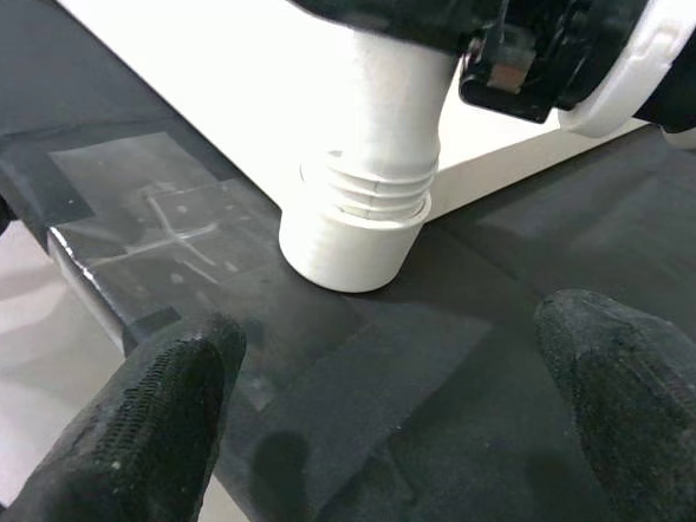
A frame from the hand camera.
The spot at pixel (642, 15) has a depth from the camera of 9.3 cm.
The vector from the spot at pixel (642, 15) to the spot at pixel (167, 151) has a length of 20.4 cm.
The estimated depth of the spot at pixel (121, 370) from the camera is 7.5 cm.
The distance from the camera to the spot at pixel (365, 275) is 18.7 cm.
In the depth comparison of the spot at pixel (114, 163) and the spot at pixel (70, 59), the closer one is the spot at pixel (114, 163).
